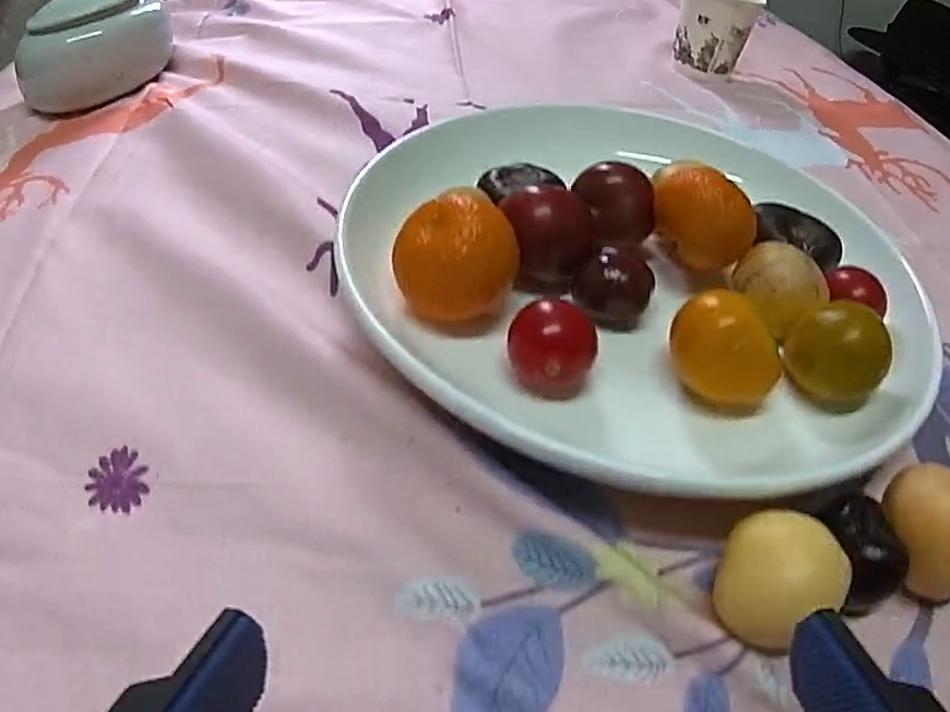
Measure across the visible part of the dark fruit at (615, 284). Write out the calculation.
True span ≈ 2.9 cm
Edge pixels: (590, 259), (643, 312)
Span in the image = √((643 - 590)² + (312 - 259)²) = 75 px
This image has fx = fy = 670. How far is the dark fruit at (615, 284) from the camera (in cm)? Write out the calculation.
Depth = focal length × true span / span in the image = 670 × 2.9 / 75 = 25.9 cm
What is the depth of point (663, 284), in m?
0.284
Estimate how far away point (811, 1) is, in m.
1.105
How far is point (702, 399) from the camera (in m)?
0.241
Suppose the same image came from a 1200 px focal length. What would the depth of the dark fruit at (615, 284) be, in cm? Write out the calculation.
Depth = focal length × true span / span in the image = 1200 × 2.9 / 75 = 46.4 cm
